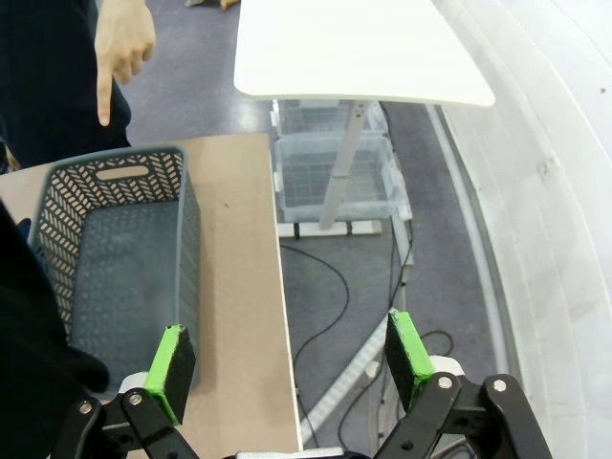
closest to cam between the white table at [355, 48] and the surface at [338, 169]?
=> The white table at [355, 48], by the look of it.
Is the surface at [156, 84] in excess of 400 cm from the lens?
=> no
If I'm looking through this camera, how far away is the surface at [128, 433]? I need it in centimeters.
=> Roughly 8.2 cm.
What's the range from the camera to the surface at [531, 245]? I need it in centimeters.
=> The camera is 115.4 cm from the surface at [531, 245].
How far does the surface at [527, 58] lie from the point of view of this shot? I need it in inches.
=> About 39.9 in from the camera.
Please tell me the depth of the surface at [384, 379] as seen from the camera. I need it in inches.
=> 49.1 in.
